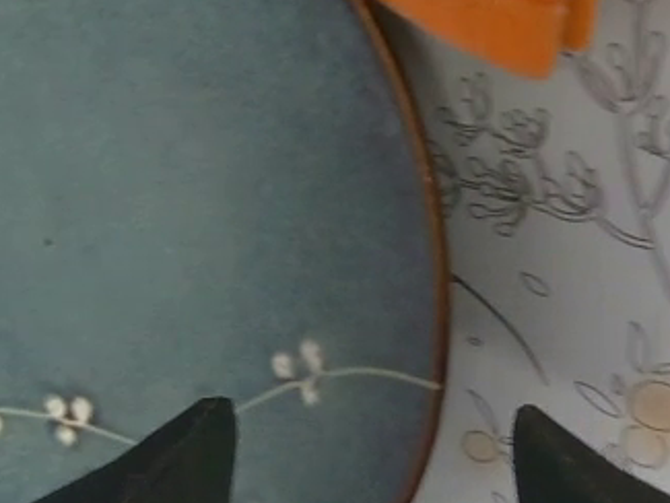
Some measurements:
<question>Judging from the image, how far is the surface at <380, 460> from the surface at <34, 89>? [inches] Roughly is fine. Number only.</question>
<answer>5</answer>
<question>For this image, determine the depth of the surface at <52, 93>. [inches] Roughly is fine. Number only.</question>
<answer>8</answer>
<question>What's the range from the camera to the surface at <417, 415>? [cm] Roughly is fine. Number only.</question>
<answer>16</answer>
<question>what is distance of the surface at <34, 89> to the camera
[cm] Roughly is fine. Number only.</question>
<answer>21</answer>
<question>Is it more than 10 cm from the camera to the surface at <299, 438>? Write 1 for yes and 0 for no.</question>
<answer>1</answer>
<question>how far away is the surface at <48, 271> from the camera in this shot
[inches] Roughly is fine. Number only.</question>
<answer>9</answer>
